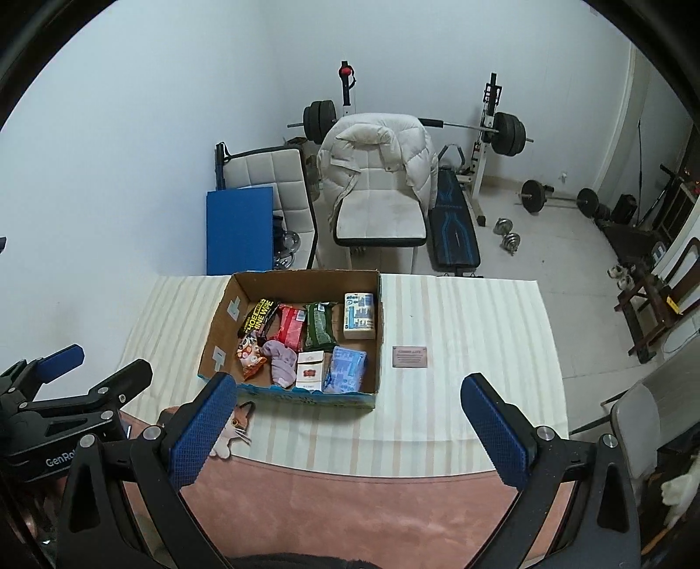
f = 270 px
The blue packet seen at (346, 370) sits 480 millimetres from the camera.
Of the spot at pixel (227, 507) and the spot at pixel (483, 139), the shallower in depth is the spot at pixel (227, 507).
In camera coordinates, the spot at pixel (511, 430) has a depth of 68 millimetres.
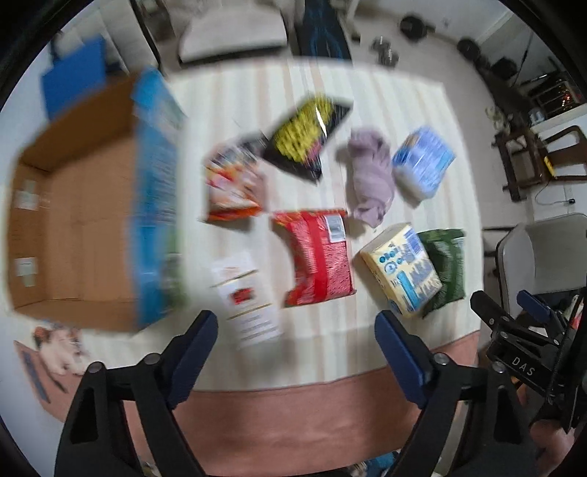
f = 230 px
The spot at pixel (444, 342) sits 235 millimetres from the camera.
In camera coordinates, the spot at pixel (287, 133) has a depth of 213 millimetres.
